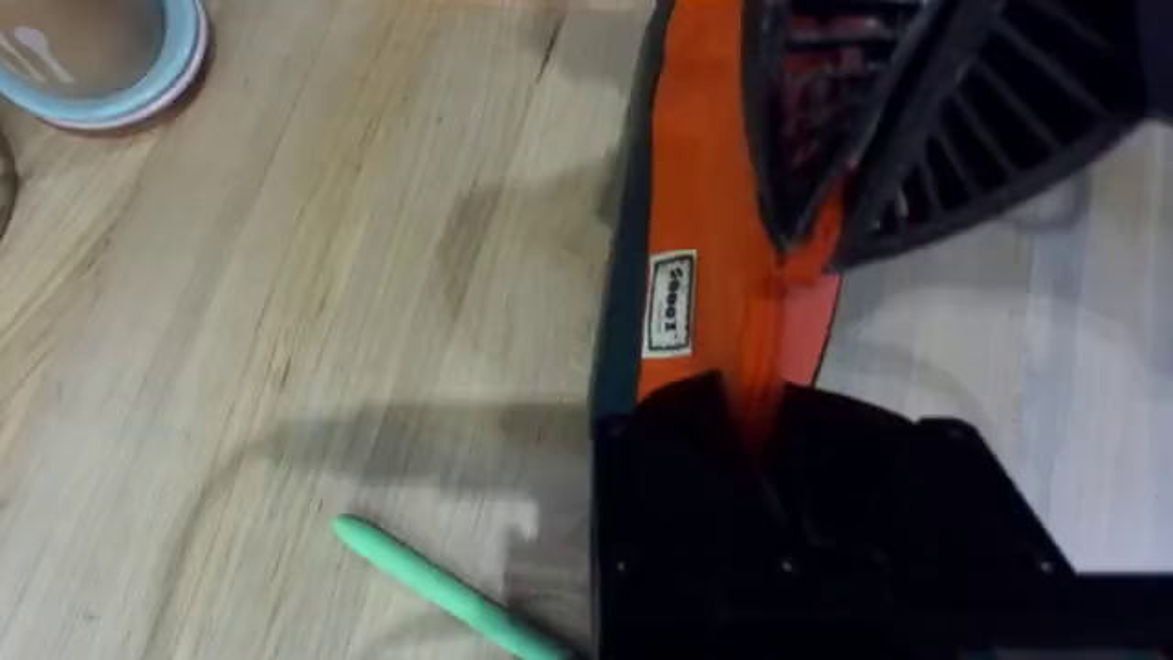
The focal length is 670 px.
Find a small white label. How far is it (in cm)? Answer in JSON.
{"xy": [671, 303], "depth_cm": 20.5}
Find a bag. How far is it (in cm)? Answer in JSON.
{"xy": [706, 239], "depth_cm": 19.8}
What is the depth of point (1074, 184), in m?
0.300
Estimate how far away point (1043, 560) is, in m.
0.116
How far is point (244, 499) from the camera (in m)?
0.241
